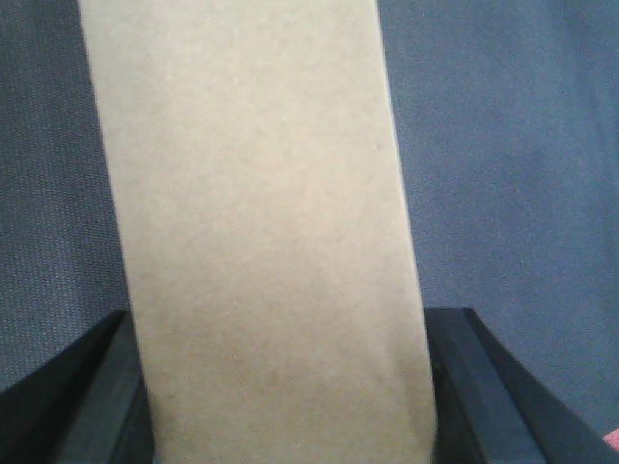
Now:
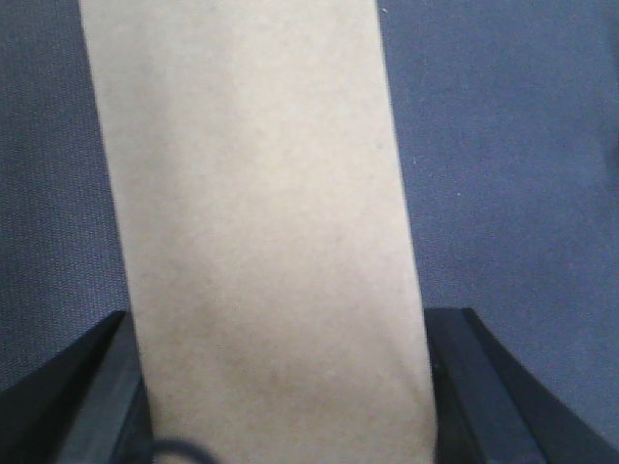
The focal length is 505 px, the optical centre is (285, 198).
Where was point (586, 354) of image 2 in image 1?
[509, 313]
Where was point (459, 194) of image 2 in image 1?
hidden
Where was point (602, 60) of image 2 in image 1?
[530, 25]
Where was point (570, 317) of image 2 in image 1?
[494, 278]
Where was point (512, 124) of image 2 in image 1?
[444, 85]
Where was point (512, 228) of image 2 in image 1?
[442, 191]
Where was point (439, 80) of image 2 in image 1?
hidden
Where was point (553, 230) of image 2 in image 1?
[480, 193]
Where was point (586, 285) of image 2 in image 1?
[510, 247]
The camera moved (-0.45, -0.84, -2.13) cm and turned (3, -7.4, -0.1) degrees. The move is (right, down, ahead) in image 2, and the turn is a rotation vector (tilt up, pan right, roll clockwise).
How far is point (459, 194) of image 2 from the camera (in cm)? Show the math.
In image 1: hidden, so can't triangulate
Depth by eye: about 37.2 cm
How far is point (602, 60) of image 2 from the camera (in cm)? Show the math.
In image 1: (530, 25)
Lens distortion: small
With the camera's turn undone = (530, 25) rotated by (-3, 7.4, 0.1) degrees = (612, 43)
Shift in y = 43 - 60 = -17 px
Pixels from centre = 43 - 198 = -155 px
Depth = (focal length * move down - pixels from centre * move ahead) / shift = (505 * (-0.84) - (-155) * (-2.13)) / (-17) = (-424.2 - 330.15) / (-17) = -754.35 / (-17) = 44.4 cm
